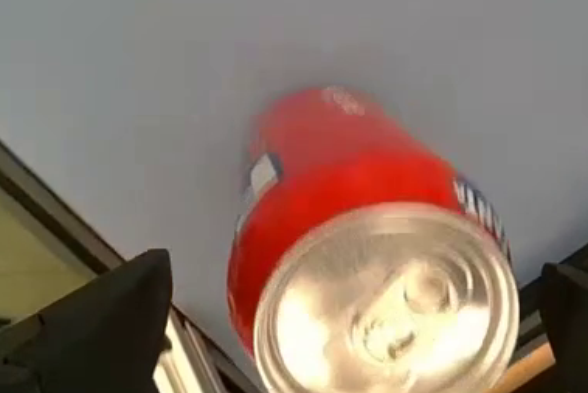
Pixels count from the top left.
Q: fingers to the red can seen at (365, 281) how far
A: 0.009 meters
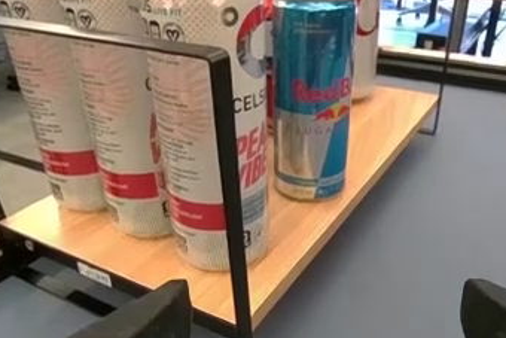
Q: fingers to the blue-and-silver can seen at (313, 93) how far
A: 0.219 meters
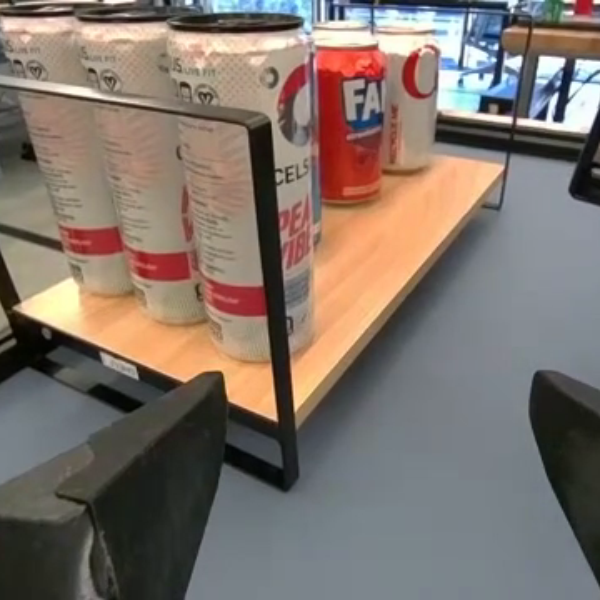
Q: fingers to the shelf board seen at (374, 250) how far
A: 0.290 meters
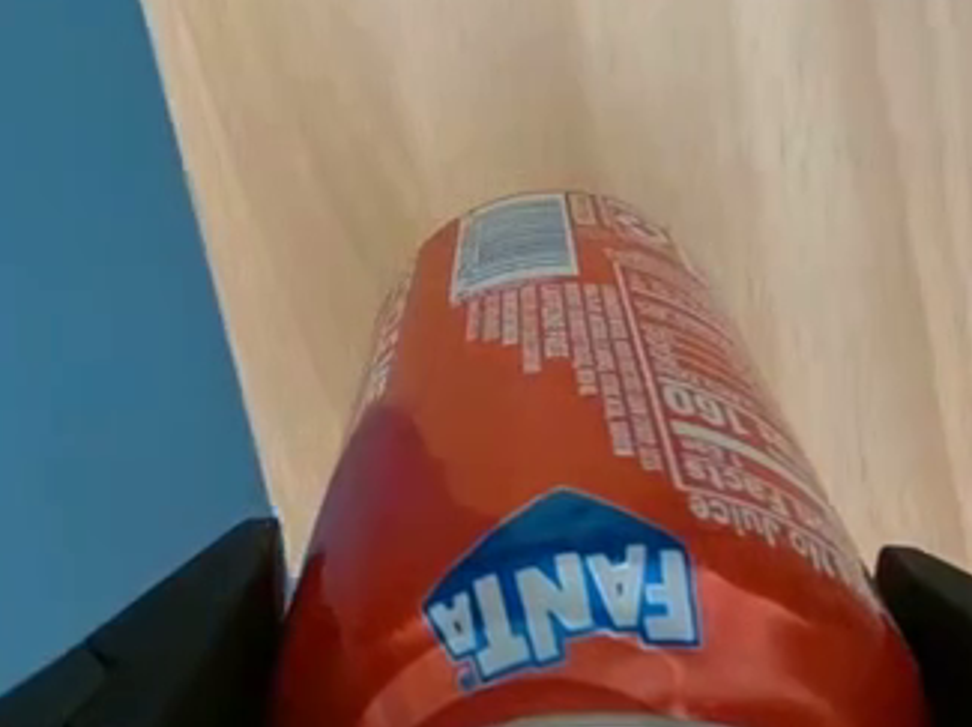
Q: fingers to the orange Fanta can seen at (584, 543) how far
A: 0.037 meters
